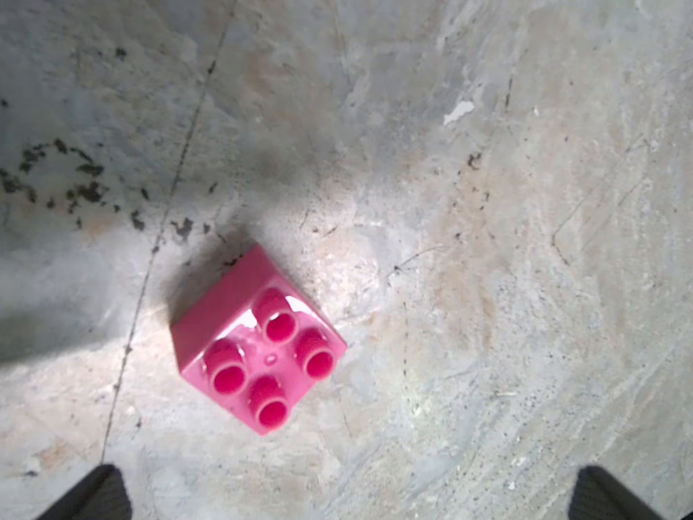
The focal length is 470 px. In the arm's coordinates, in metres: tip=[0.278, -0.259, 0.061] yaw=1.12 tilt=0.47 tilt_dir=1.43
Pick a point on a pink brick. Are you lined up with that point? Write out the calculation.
Pink brick: at (256, 343)
Where the gripper would land: (295, 382)
Offset right in the picture ≈ -0.008 m
Offset up in the picture ≈ 0.013 m
Picture right, in the arm's axes = (cos(yaw), sin(yaw)) = (cos(1.12), sin(1.12)) = (0.436, 0.900)
Picture up, in the arm's axes = (-sin(yaw), cos(yaw)) = (-0.900, 0.436)
Move = offset right × picture right + offset up × picture up = -0.008 × (0.436, 0.900) + 0.013 × (-0.900, 0.436) = (-0.015, -0.002) m
Target = tip + move = (0.278, -0.259) + (-0.015, -0.002) = (0.263, -0.261) m
Length of the move = √((-0.015)² + (-0.002)²) = 0.015 m
Lined up (within 0.02 m)? 0.015 < 0.02, so yes
